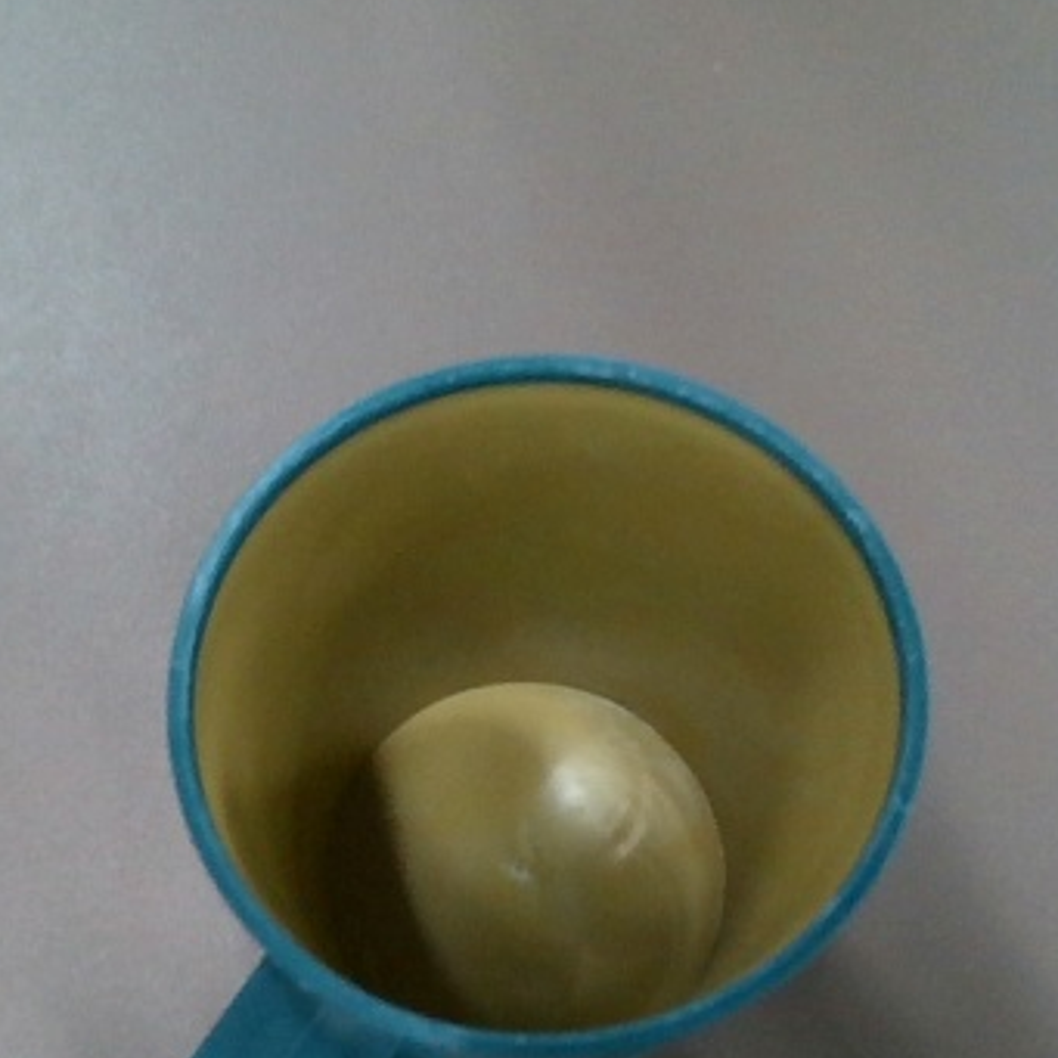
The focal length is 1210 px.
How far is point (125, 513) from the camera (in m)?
0.253
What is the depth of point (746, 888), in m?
0.198
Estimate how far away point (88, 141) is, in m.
0.294
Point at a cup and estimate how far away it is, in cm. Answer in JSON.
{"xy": [597, 525], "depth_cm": 17.4}
